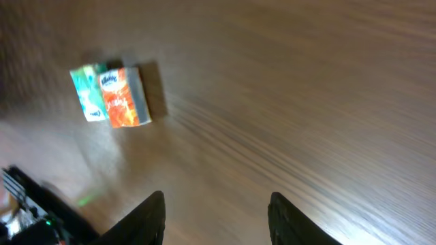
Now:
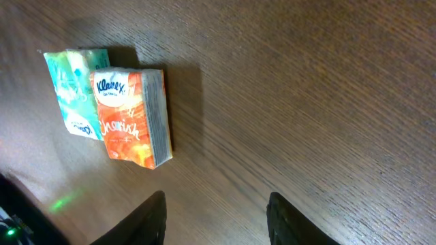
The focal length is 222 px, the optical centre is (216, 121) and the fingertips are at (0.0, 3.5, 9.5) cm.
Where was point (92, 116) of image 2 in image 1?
[100, 103]
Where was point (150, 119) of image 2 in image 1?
[133, 93]
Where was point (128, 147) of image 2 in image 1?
[122, 114]
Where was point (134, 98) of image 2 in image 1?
[122, 82]
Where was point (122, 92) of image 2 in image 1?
[115, 80]
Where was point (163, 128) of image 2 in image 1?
[141, 100]
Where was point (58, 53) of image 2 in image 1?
[78, 68]
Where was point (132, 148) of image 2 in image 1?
[125, 114]
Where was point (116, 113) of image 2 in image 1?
[113, 95]
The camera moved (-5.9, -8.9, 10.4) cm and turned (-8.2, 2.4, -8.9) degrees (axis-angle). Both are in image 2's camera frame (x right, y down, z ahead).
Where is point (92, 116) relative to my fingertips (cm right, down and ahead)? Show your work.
Same point in image 1: (100, 103)
Lens distortion: small
With the camera's turn undone = (100, 103) rotated by (8.2, -2.4, 8.9) degrees = (91, 50)
Parallax in y = 50 − 116 = -66 px
Pixels from centre = 50 − 121 = -71 px
Depth = (focal length × move down − pixels from centre × move ahead) / parallax = (222 × (-8.9) − (-71) × 10.4) / (-66) = (-1975.8 − (-738.4)) / (-66) = -1237.4 / (-66) = 18.7 cm
Right of the camera = (x − centre x) × depth / focal length = (92 − 216) × 18.7 / 222 = -10.4 cm
Down from the camera = (y − centre y) × depth / focal length = (116 − 121) × 18.7 / 222 = -0.4 cm
From the fingertips = (right, down, depth) − fingertips = (-10.4, -0.4, 18.7) − (0.0, 3.5, 9.5) = (-10.4, -3.9, 9.2) cm
Would the fingertips close on that exact spot? no
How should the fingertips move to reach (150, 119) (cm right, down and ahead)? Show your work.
Same point in image 1: (133, 93)
Lens distortion: small
With the camera's turn undone = (133, 93) rotated by (8.2, -2.4, 8.9) degrees = (127, 45)
Parallax in y = 45 − 119 = -74 px
Pixels from centre = 45 − 121 = -76 px
Depth = (focal length × move down − pixels from centre × move ahead) / parallax = (222 × (-8.9) − (-76) × 10.4) / (-74) = (-1975.8 − (-790.4)) / (-74) = -1185.4 / (-74) = 16.0 cm
Right of the camera = (x − centre x) × depth / focal length = (150 − 216) × 16.0 / 222 = -4.8 cm
Down from the camera = (y − centre y) × depth / focal length = (119 − 121) × 16.0 / 222 = -0.1 cm
From the fingertips = (right, down, depth) − fingertips = (-4.8, -0.1, 16.0) − (0.0, 3.5, 9.5) = (-4.8, -3.6, 6.5) cm
Would the fingertips close on that exact spot? no
